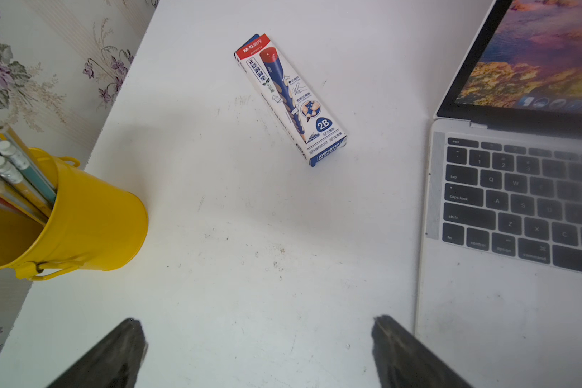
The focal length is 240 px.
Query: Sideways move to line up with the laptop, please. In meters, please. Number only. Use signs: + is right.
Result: 0.208
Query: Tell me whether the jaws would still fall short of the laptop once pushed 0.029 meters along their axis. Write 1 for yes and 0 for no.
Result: 1
